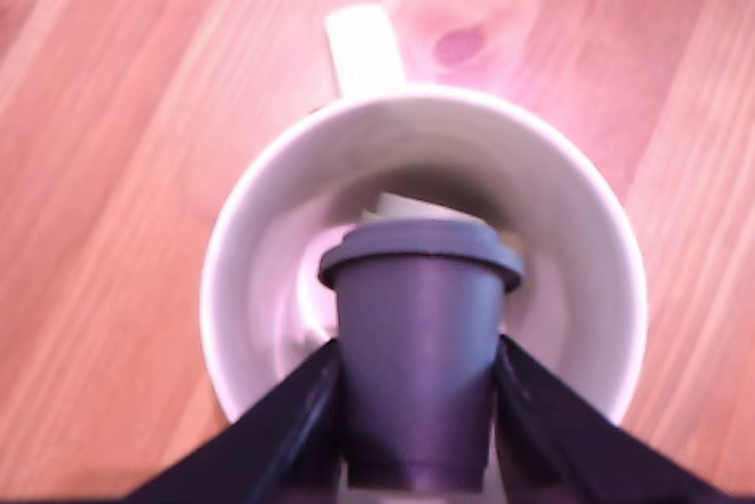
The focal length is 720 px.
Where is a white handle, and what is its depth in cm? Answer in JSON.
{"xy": [361, 35], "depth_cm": 15.4}
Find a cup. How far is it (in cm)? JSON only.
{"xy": [450, 147], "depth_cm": 15.7}
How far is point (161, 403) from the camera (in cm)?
20.2
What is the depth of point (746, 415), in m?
0.208
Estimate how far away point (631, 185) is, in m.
0.216
